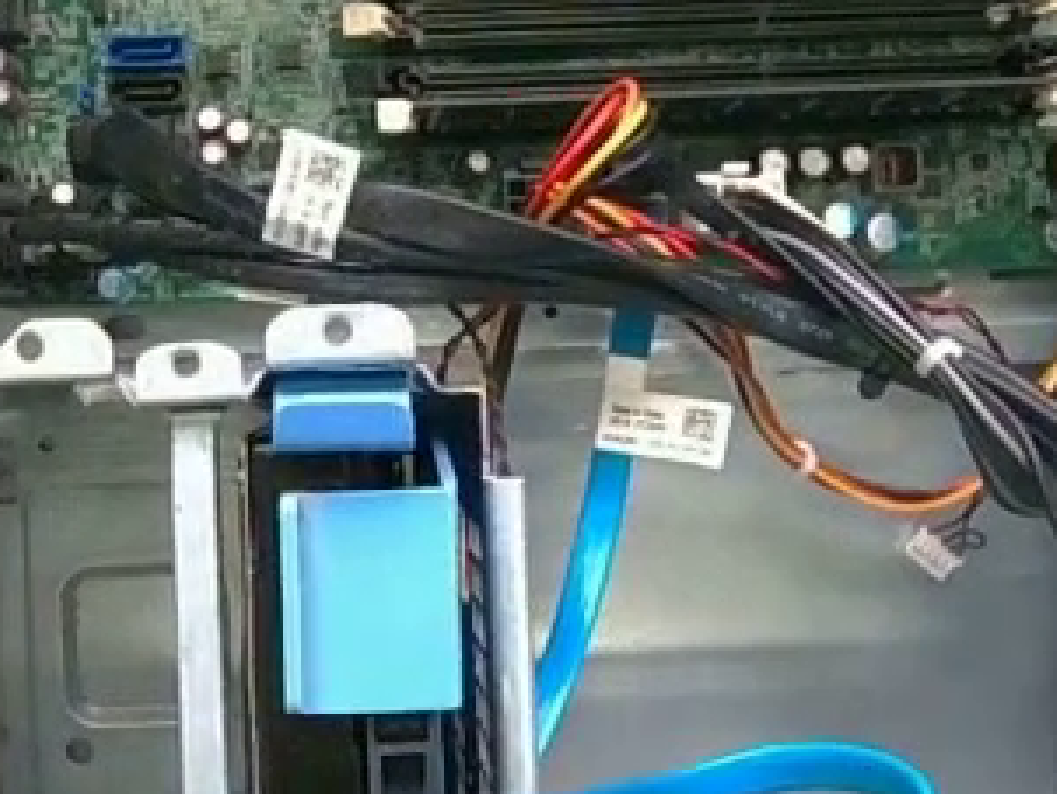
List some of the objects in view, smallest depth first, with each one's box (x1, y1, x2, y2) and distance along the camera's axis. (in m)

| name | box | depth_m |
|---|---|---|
| blue plastic latch | [270, 371, 416, 455] | 0.159 |
| blue plastic latch | [276, 448, 462, 717] | 0.164 |

